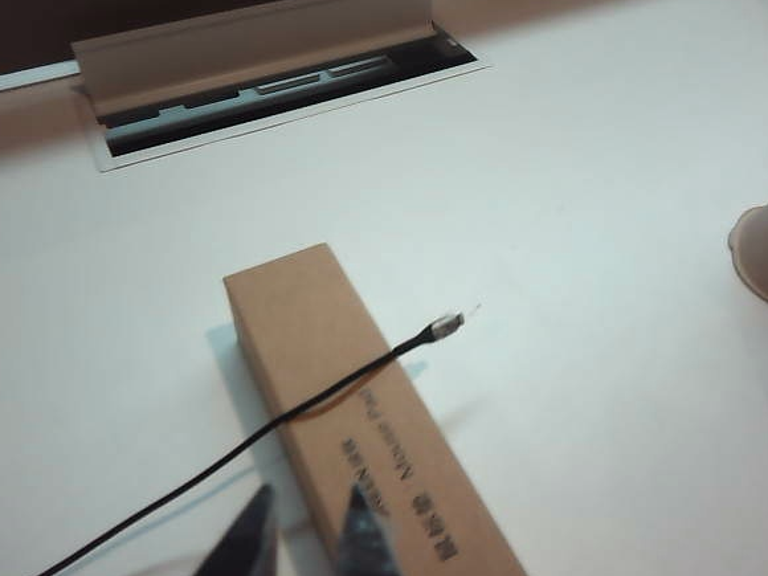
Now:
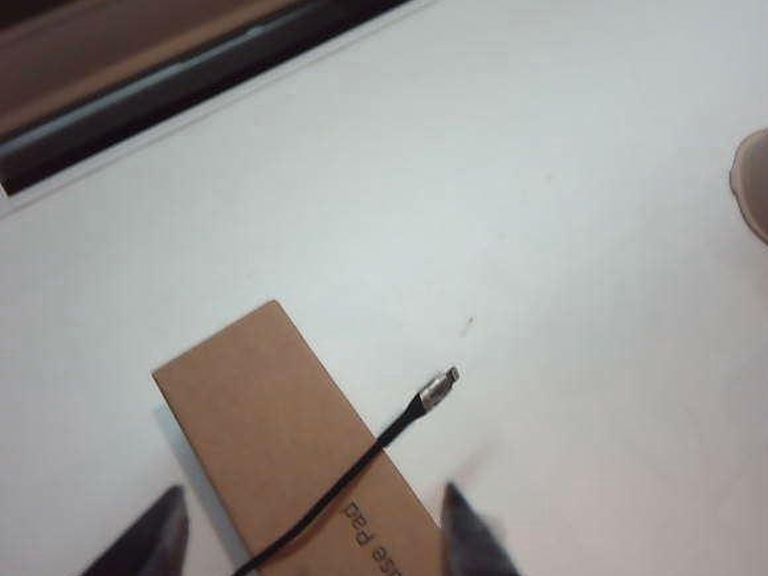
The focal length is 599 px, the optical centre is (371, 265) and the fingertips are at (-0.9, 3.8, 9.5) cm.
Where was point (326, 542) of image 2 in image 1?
[342, 413]
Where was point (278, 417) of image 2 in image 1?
[317, 322]
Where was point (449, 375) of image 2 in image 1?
[457, 318]
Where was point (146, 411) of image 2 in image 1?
[201, 330]
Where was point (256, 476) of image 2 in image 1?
[293, 359]
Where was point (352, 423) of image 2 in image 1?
[375, 336]
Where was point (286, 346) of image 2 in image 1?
[331, 275]
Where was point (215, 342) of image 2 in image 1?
[275, 264]
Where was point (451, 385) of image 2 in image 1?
[458, 326]
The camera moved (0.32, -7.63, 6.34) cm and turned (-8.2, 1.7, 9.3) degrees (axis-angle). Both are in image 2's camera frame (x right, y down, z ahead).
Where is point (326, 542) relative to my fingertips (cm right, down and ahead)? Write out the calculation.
Match in image 1: (342, 413)
Lens distortion: small
Corrected for the turn = (342, 413) rotated by (8.2, -1.7, -9.3) degrees = (342, 329)
Parallax in y = 329 − 542 = -213 px
Pixels from centre = 329 − 265 = 64 px
Depth = (focal length × move down − pixels from centre × move ahead) ÷ parallax = (599 × (-7.63) − 64 × 6.34) ÷ (-213) = (-4570.37 − 405.76) ÷ (-213) = -4976.13 ÷ (-213) = 23.4 cm
Right of the camera = (x − centre x) × depth ÷ focal length = (326 − 371) × 23.4 ÷ 599 = -1.8 cm
Down from the camera = (y − centre y) × depth ÷ focal length = (542 − 265) × 23.4 ÷ 599 = 10.8 cm
From the fingertips = (right, down, depth) − fingertips = (-1.8, 10.8, 23.4) − (-0.9, 3.8, 9.5) = (-0.9, 7.0, 13.9) cm
Would the fingertips close on that exact spot? no
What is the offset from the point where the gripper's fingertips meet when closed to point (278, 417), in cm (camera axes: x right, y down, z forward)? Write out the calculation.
Match in image 1: (317, 322)
Lens distortion: small
Corrected for the turn = (317, 322) rotated by (8.2, -1.7, -9.3) degrees = (302, 246)
Parallax in y = 246 − 417 = -171 px
Pixels from centre = 246 − 265 = -19 px
Depth = (focal length × move down − pixels from centre × move ahead) ÷ parallax = (599 × (-7.63) − (-19) × 6.34) ÷ (-171) = (-4570.37 − (-120.46)) ÷ (-171) = -4449.91 ÷ (-171) = 26.0 cm
Right of the camera = (x − centre x) × depth ÷ focal length = (278 − 371) × 26.0 ÷ 599 = -4.0 cm
Down from the camera = (y − centre y) × depth ÷ focal length = (417 − 265) × 26.0 ÷ 599 = 6.6 cm
From the fingertips = (right, down, depth) − fingertips = (-4.0, 6.6, 26.0) − (-0.9, 3.8, 9.5) = (-3.1, 2.8, 16.5) cm
Would the fingertips close on that exact spot? no
